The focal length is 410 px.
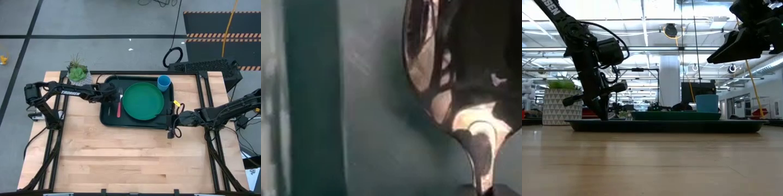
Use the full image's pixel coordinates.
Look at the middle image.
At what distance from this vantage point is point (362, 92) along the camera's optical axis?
12.0 cm

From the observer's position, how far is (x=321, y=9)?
11.4 cm

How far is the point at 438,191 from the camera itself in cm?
12.1

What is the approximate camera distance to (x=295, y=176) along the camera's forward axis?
4.08 inches

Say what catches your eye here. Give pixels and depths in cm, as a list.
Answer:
- silver spoon [483,19]: 9.7 cm

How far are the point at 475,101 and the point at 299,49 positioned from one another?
45 millimetres

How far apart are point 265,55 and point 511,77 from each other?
0.058 metres

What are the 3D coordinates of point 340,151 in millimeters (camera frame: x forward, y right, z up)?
(117, -14, -15)

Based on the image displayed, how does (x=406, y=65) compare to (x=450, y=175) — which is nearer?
(x=406, y=65)

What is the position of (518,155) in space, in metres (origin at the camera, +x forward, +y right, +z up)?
(0.125, 0.040, -0.018)

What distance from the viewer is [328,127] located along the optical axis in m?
0.114

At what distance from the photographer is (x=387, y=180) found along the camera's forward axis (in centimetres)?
11.9

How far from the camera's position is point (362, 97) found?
120 mm

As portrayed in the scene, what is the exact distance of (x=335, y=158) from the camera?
0.115 meters

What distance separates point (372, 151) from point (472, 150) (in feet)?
0.107
